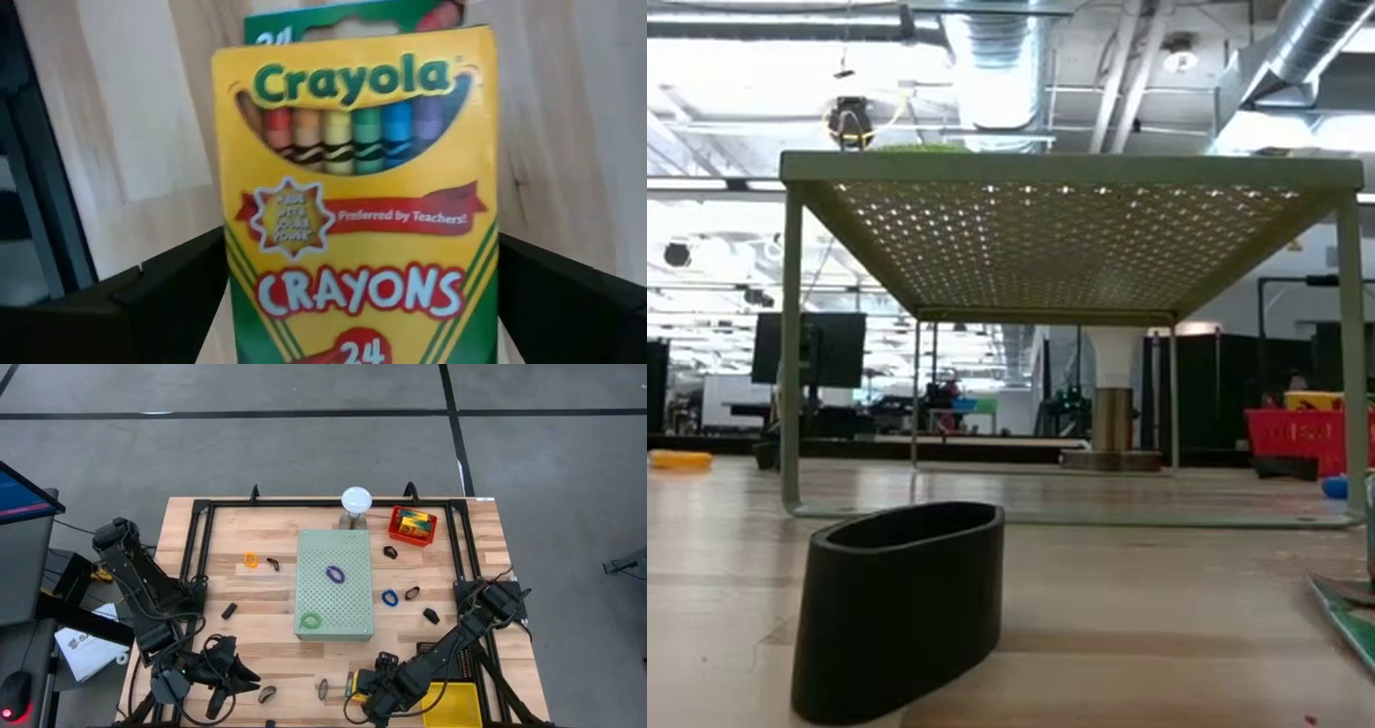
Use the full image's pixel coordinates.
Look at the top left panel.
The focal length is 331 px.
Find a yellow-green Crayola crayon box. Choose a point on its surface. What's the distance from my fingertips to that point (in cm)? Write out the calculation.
Where the fingertips would meet: at (355, 239), depth ≈ 10.9 cm
Yellow-green Crayola crayon box: at (359, 192), depth ≈ 7.7 cm
Forward = object depth - fingertip depth = 7.7 - 10.9 = -3.2 cm
Right of the fingertips ≈ -0.2 cm
Down from the fingertips ≈ -1.6 cm
Total distance = √(forward² + right² + down²) = √((-3.2)² + (-0.2)² + (-1.6)²) = 3.6 cm
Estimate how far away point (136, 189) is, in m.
0.117
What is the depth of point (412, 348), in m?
0.079
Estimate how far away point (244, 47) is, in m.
0.079
